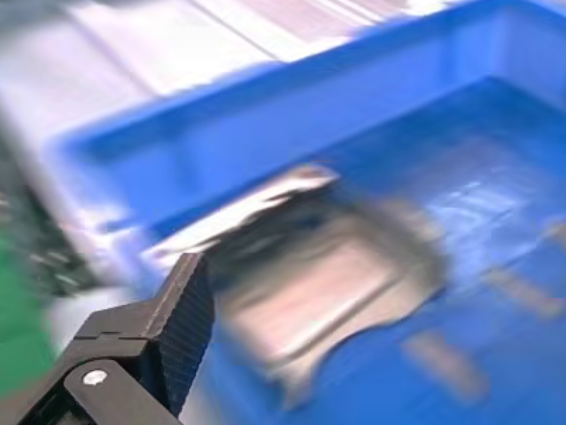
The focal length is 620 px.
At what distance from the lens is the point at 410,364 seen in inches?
10.84

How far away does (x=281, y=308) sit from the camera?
0.304m

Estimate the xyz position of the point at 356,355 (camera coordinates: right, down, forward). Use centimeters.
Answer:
(3.5, 6.6, 28.1)

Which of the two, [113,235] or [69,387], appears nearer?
[69,387]

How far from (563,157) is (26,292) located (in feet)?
1.874

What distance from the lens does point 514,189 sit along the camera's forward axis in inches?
14.51

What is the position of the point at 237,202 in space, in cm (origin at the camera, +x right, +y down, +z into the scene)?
(-2.4, -0.5, 35.2)

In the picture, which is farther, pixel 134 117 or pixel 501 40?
pixel 501 40

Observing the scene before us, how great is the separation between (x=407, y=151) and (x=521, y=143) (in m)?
0.081

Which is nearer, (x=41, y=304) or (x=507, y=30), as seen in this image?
(x=507, y=30)

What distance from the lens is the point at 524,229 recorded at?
1.120ft

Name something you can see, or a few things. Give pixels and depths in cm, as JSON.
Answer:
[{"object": "plate", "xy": [312, 274], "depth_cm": 32.1}]

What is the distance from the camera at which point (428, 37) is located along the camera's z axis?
42.1 centimetres

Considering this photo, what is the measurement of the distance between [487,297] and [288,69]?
7.10 inches

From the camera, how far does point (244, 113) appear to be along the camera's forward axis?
1.235 ft

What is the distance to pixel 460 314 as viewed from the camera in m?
0.296

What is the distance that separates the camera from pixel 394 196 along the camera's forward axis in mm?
368

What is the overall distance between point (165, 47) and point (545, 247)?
0.369 m
